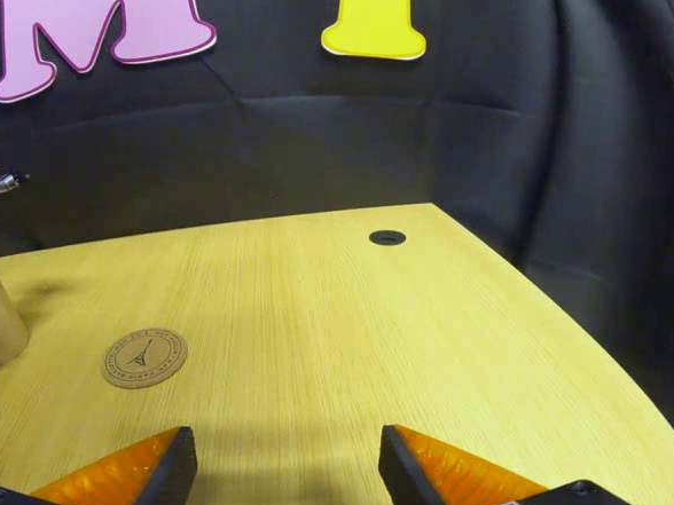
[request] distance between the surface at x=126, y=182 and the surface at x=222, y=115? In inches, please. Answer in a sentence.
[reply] I get 8.1 in.
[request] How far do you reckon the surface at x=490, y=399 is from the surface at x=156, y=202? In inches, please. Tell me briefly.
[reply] 22.5 in or so.
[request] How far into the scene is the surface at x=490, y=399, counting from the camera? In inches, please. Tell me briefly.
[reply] Roughly 10.0 in.
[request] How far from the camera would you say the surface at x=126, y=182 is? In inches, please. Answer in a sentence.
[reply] It's 20.7 in away.
